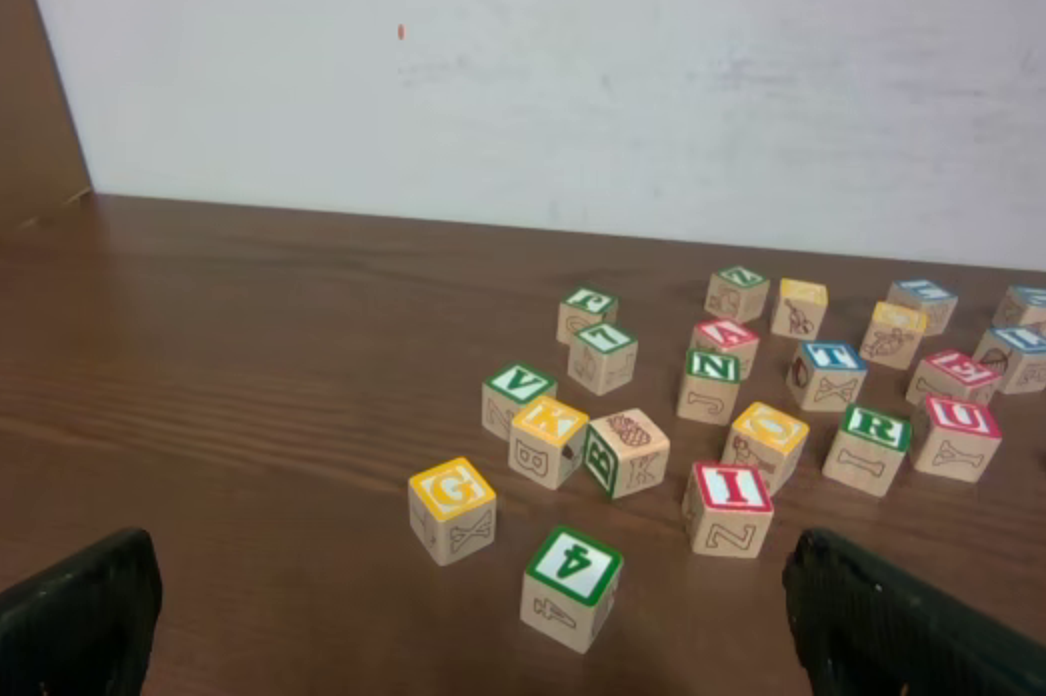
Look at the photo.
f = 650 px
1. For my lab report, what is the width of the yellow-faced cube located at x=451, y=493 in centimeters? Reply in plain English.
About 4.0 cm, judging by the image.
2. Depth of the yellow-faced cube located at x=451, y=493 from the viewer in centimeters? Reply in plain English.
It's about 28.7 cm away.
